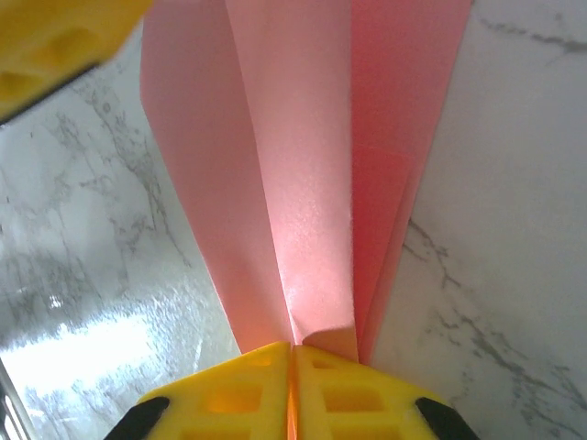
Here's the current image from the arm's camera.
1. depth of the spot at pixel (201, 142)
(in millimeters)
105 mm
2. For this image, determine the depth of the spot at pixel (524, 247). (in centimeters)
6.1 cm
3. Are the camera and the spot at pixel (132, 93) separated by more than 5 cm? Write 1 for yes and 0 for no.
1
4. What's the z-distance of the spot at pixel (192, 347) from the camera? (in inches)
4.8 in
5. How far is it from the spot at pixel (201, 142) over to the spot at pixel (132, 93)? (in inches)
1.7 in
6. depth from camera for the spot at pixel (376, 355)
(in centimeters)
8.0 cm
